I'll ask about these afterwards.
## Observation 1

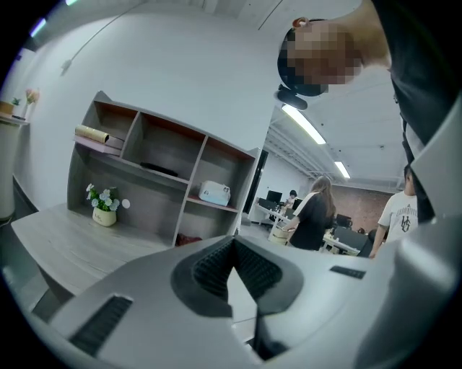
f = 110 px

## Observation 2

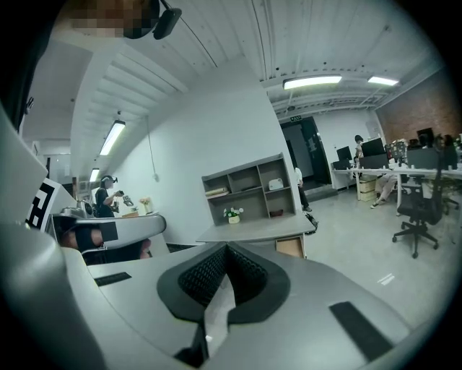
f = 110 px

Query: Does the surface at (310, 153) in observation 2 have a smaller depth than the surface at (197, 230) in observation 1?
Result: No.
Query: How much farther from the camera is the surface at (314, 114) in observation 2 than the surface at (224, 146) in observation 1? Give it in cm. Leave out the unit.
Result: 217.0
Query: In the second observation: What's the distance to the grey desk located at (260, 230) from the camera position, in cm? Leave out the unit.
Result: 83.0
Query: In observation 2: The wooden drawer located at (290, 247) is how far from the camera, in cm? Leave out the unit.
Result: 68.9
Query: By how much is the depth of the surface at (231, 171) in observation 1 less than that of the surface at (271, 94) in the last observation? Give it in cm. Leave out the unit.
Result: 123.0
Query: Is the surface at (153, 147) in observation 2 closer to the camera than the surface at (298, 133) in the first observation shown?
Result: Yes.
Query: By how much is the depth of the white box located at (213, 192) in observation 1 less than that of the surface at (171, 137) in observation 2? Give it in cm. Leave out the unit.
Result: 89.0
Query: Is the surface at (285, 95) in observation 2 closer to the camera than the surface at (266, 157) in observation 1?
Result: Yes.
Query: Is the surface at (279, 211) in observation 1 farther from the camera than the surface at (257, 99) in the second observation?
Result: Yes.
